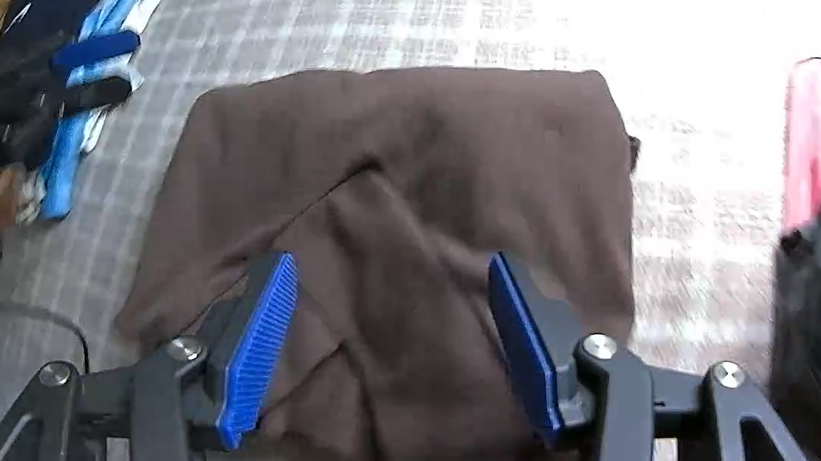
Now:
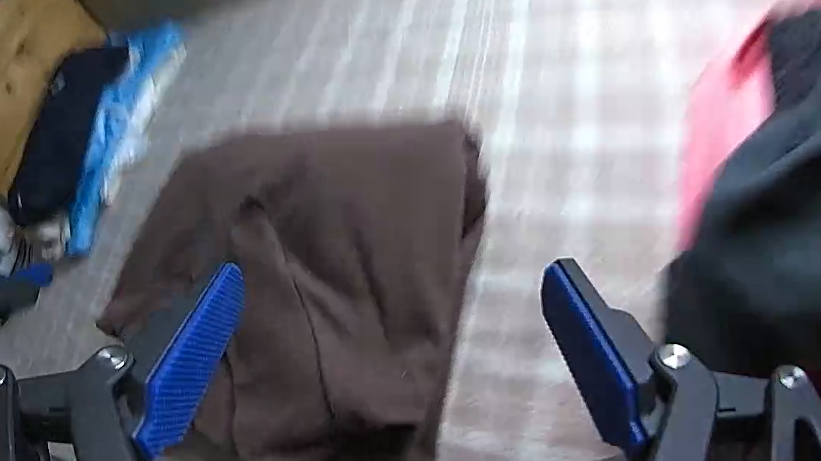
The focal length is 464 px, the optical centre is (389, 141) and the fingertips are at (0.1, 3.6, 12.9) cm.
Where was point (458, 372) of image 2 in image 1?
[635, 338]
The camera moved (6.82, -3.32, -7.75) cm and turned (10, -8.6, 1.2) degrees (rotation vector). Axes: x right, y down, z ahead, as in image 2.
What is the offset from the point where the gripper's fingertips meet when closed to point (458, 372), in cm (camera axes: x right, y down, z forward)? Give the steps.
Match in image 1: (635, 338)
Lens distortion: significant, but it mostly cancels in the depth
Without the rotation = (635, 338) rotated by (-10, 8.6, -1.2) degrees = (772, 464)
Parallax in x = 772 − 458 = 314 px
Pixels from centre = 772 − 389 = 383 px
Depth = (focal length × move right − pixels from centre × move ahead) / parallax = (464 × 6.82 − 383 × (-7.75)) / 314 = (3164.48 − (-2968.25)) / 314 = 6132.73 / 314 = 19.5 cm
Right of the camera ≈ 3.2 cm
Down from the camera ≈ 10.7 cm
From the fingertips = (right, down, depth) − fingertips = (3.2, 10.7, 19.5) − (0.1, 3.6, 12.9) = (3.1, 7.1, 6.6) cm
Between the fingers? no
